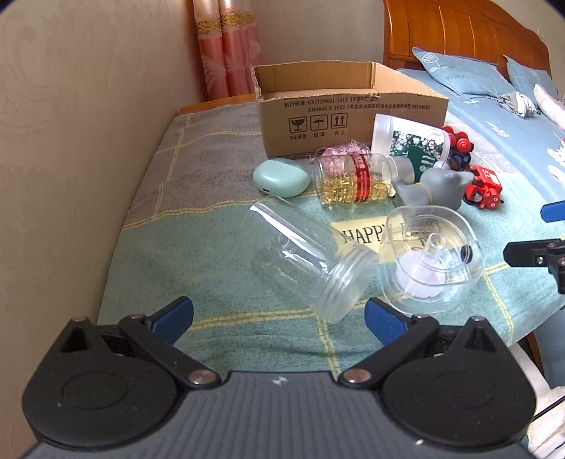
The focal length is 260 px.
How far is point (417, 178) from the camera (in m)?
0.25
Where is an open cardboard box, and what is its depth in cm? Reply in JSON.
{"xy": [349, 105], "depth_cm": 26.3}
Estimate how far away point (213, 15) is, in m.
0.53
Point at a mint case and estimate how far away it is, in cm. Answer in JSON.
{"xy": [280, 176], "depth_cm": 25.3}
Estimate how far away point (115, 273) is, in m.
0.22
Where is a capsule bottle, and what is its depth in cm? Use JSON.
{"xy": [357, 176], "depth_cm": 21.8}
